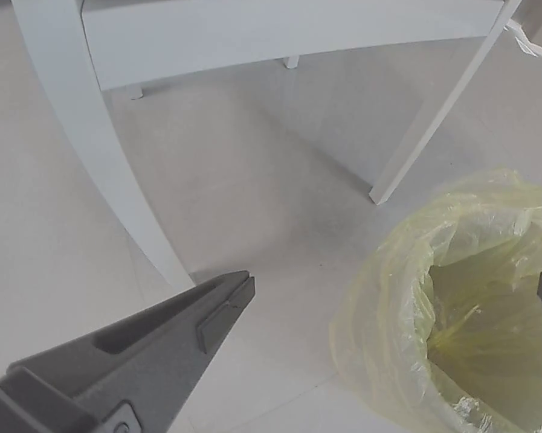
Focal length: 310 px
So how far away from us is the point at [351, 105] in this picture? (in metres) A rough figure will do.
The point at [351, 105] sits about 0.63 m away.
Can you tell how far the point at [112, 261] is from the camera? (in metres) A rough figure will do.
Looks like 0.47 m.
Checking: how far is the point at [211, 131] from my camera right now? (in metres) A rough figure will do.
Roughly 0.58 m.
